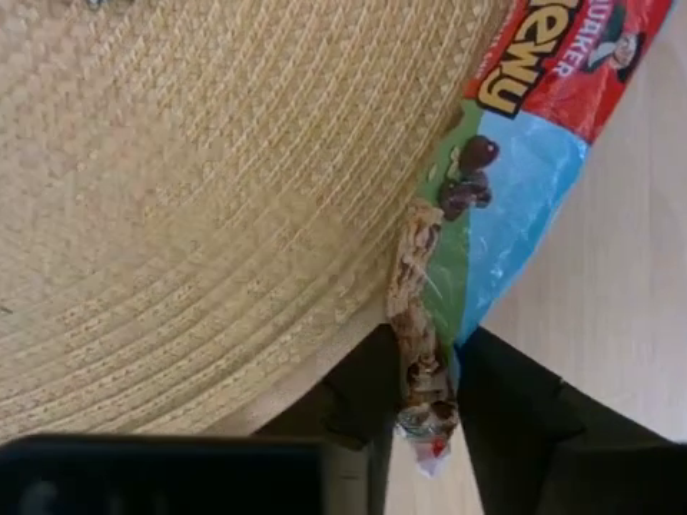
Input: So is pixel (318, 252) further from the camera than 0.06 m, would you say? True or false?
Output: true
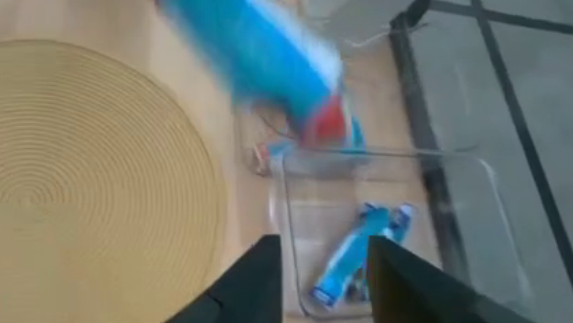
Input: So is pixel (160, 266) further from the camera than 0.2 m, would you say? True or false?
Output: true
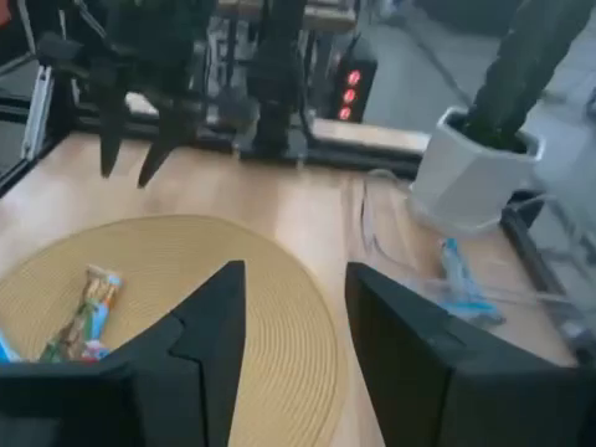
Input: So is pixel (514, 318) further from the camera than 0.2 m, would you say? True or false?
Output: true
